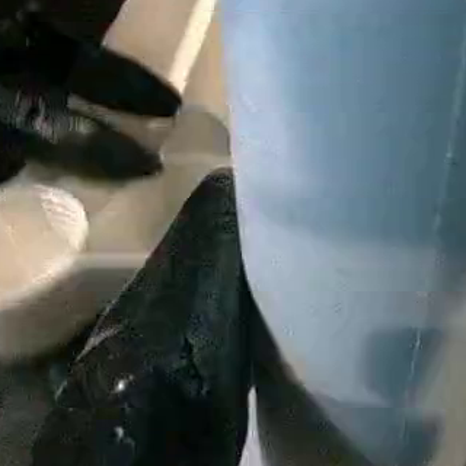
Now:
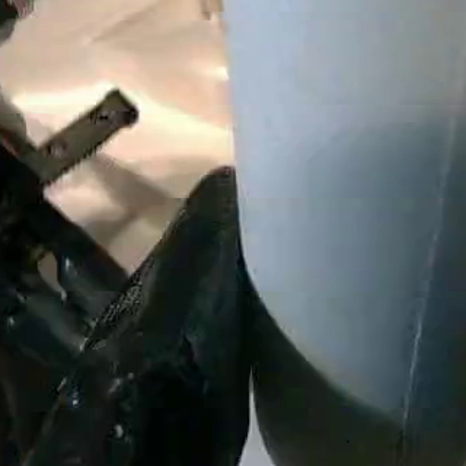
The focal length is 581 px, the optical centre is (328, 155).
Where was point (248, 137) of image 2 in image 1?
moved
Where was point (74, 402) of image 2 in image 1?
on the gripper
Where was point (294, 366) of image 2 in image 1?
on the gripper
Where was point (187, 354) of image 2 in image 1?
on the gripper
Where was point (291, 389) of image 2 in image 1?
on the gripper
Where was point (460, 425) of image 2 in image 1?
on the gripper
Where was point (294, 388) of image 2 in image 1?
on the gripper
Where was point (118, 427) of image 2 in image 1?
on the gripper
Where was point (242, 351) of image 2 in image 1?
on the gripper
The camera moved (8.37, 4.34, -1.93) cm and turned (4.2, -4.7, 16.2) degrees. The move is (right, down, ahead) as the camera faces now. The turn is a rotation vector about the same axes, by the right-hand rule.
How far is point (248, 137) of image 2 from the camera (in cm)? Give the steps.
Match in image 1: it moved, so can't triangulate
Depth by eye ≈ 6.1 cm
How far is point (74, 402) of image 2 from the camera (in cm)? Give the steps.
Match in image 1: it moves with the camera, so can't triangulate
Depth by eye ≈ 5.3 cm
